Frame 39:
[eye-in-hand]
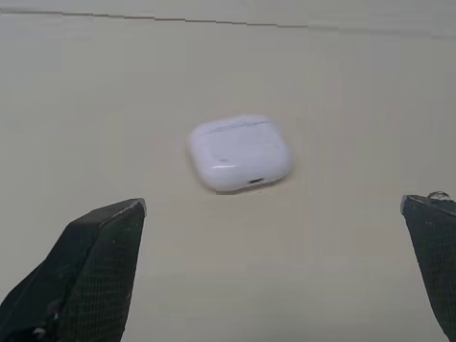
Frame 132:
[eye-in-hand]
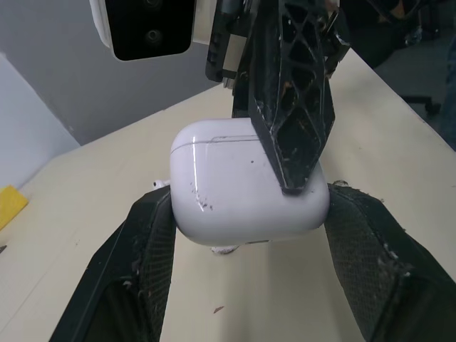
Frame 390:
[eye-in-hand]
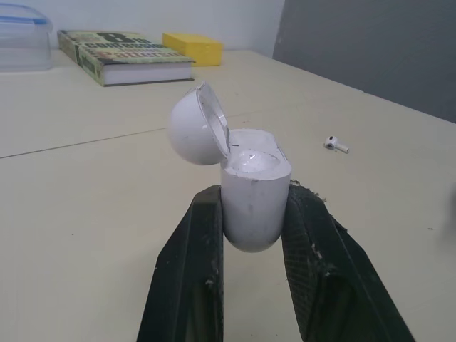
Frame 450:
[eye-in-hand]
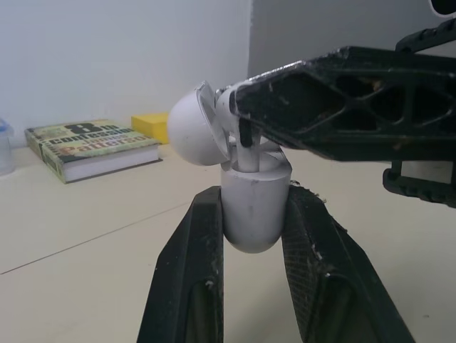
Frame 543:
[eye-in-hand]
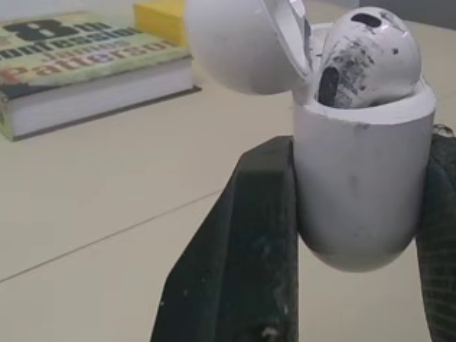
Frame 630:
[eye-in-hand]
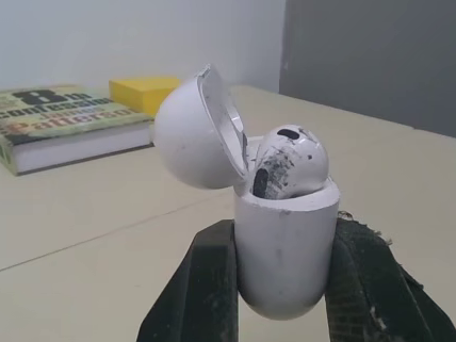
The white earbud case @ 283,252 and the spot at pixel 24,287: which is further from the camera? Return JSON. {"result": "spot at pixel 24,287"}
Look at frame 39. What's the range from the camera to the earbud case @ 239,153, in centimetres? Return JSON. {"result_cm": 20.8}
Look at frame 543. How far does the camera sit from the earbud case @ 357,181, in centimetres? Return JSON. {"result_cm": 7.6}
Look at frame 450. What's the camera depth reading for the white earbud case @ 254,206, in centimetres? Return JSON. {"result_cm": 7.7}
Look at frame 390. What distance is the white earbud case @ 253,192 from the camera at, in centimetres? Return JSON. {"result_cm": 7.4}
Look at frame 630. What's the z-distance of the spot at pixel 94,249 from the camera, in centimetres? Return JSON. {"result_cm": 30.4}
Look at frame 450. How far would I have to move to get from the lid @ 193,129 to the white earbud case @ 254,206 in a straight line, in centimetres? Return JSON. {"result_cm": 2.6}
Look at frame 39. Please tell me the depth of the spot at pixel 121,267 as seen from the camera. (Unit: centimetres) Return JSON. {"result_cm": 8.3}
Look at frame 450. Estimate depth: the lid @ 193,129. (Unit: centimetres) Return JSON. {"result_cm": 7.1}
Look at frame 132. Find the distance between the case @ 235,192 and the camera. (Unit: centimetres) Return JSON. {"result_cm": 8.4}
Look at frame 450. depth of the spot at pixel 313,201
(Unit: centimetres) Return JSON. {"result_cm": 7.8}
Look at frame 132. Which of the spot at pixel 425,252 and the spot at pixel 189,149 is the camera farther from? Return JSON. {"result": "spot at pixel 189,149"}
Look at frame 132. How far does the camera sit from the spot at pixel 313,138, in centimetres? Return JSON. {"result_cm": 8.2}
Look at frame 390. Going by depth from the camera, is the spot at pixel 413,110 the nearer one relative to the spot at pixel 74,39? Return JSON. {"result": false}
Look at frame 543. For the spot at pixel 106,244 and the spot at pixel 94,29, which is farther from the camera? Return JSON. {"result": "spot at pixel 94,29"}
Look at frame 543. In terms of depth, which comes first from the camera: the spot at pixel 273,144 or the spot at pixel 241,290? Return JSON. {"result": "spot at pixel 241,290"}
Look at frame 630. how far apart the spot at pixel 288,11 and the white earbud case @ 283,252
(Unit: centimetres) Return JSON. {"result_cm": 92.0}
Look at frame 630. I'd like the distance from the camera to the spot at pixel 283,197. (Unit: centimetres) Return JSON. {"result_cm": 7.5}
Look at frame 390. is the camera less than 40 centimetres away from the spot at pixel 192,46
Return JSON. {"result": false}
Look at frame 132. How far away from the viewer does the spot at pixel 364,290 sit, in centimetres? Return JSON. {"result_cm": 7.0}
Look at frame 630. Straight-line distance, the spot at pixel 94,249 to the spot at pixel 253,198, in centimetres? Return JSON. {"result_cm": 25.6}
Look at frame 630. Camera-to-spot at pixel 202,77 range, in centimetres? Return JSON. {"result_cm": 7.7}
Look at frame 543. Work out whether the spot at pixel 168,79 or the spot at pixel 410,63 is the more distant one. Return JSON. {"result": "spot at pixel 168,79"}
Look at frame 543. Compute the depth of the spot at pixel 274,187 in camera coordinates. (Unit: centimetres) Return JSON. {"result_cm": 7.4}
